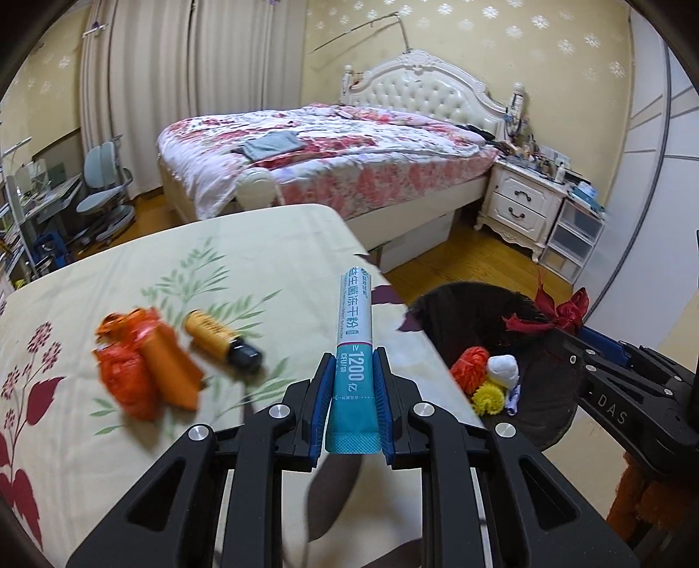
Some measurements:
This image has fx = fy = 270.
Question: Depth of the white wad at (503, 372) minus depth of the dark cap at (245, 357)?
Answer: About 15.0 centimeters

Question: camera distance: the bed cover at (245, 262) less than the yellow puff at (487, 400)?
Answer: Yes

Question: Pick the nearer of the spot at pixel (489, 488) and the spot at pixel (264, 319).
Answer: The spot at pixel (489, 488)

Question: Estimate the distance from the camera to the spot at pixel (526, 292).
Answer: About 128.3 centimeters

Question: Which has more distance from the camera: the spot at pixel (274, 234) or the spot at pixel (488, 89)?
Answer: The spot at pixel (488, 89)

Question: What's the distance from my viewpoint to the spot at pixel (382, 300)?
Answer: About 24.9 centimeters

